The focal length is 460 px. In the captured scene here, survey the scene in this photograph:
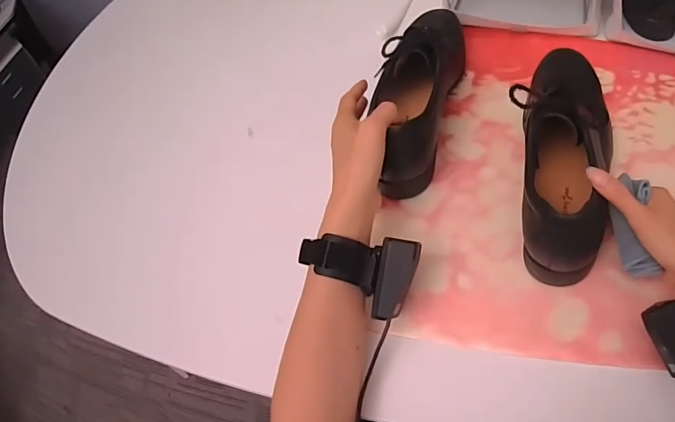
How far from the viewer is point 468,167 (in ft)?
1.552

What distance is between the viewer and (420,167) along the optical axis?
0.452 m

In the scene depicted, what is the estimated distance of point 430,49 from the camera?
1.447 ft

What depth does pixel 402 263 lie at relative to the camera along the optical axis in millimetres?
374

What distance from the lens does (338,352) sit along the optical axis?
14.27 inches

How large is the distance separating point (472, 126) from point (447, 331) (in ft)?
0.789

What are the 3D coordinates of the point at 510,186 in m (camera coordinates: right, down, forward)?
(0.178, -0.026, 0.447)

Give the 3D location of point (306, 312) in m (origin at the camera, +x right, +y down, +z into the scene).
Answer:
(-0.028, 0.082, 0.372)

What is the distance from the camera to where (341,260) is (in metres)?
0.376

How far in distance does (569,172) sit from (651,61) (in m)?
0.257

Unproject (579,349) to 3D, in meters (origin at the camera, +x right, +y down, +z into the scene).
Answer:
(0.205, 0.123, 0.341)

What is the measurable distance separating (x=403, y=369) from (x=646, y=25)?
1.773 feet

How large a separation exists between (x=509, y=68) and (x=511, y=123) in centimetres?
9.8

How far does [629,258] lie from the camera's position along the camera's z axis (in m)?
0.329

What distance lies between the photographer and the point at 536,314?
1.222 feet

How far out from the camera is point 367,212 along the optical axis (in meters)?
0.394
